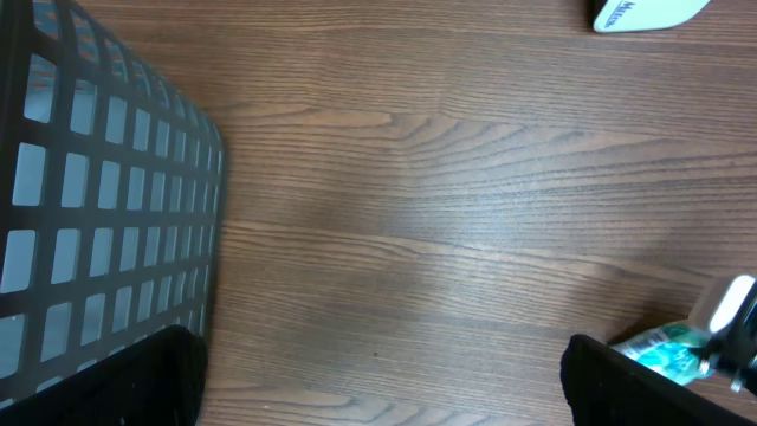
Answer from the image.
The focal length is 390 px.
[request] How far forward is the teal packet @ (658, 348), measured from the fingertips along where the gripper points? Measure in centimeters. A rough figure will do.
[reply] 17 cm
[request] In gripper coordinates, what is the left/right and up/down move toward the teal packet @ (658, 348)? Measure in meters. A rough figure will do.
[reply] Right by 0.24 m, then down by 0.18 m
